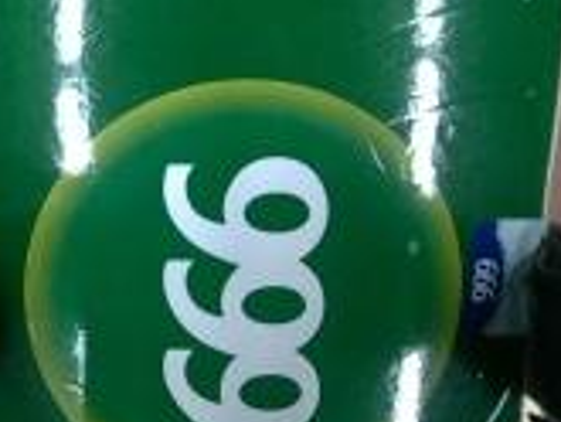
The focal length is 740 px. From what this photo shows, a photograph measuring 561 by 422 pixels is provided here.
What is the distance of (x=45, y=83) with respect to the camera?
0.268 feet

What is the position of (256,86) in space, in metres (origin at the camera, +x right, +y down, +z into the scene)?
(-0.003, -0.014, 0.084)

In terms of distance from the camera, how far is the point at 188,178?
0.280ft

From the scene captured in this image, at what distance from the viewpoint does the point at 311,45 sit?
0.08 metres

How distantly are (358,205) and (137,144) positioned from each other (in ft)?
0.09

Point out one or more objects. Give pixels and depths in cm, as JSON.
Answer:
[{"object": "yellow circle", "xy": [253, 267], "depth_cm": 8.8}]

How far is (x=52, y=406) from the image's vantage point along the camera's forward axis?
9.0 cm

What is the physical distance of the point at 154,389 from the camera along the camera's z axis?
91mm

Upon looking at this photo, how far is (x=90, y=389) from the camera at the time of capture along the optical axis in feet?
0.29

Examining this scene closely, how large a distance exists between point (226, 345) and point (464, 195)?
0.03 m

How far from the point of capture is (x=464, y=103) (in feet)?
0.29

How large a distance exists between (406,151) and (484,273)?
0.060 ft

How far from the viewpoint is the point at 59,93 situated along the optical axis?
8.2 centimetres

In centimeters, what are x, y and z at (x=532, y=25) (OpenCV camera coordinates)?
(2.8, -2.1, 8.7)

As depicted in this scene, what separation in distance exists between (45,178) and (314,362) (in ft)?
0.13
